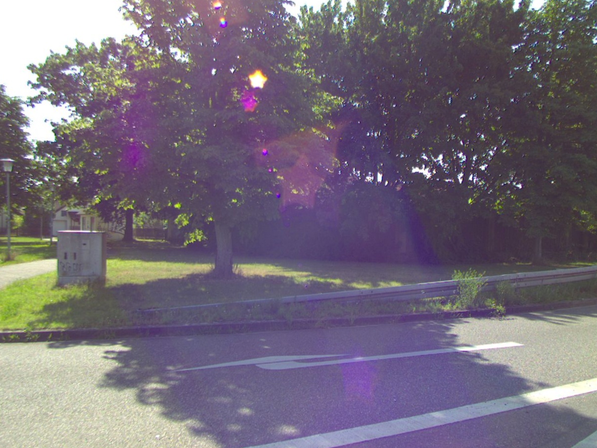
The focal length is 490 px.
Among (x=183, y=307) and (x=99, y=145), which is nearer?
(x=183, y=307)

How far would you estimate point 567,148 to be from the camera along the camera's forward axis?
2140cm

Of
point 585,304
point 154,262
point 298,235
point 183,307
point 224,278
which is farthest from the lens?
point 298,235

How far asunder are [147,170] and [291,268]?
19.1ft

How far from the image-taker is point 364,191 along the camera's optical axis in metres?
19.6

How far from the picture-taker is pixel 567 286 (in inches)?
462

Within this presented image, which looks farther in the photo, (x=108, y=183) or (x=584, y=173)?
(x=584, y=173)

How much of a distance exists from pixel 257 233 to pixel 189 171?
41.2 ft

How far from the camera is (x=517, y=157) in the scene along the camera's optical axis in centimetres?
2013

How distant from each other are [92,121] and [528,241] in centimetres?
2331

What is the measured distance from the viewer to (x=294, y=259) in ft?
72.8

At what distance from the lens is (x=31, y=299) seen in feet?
31.7

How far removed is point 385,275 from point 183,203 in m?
6.25

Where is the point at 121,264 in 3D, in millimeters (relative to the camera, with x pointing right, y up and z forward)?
(-6439, -1400, 17750)

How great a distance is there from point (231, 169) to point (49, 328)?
5080 mm

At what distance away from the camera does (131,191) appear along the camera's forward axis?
11.3 m

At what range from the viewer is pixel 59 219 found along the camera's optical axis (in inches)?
2620

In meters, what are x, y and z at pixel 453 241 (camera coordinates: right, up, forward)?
(7.79, -0.84, 24.81)

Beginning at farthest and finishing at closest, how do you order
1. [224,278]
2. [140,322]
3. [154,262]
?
[154,262]
[224,278]
[140,322]

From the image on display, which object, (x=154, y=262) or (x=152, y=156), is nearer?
(x=152, y=156)

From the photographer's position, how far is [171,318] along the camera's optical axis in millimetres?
7874

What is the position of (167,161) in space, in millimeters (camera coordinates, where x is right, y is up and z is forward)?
(-3030, 1404, 11399)

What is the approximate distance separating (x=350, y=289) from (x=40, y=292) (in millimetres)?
6778
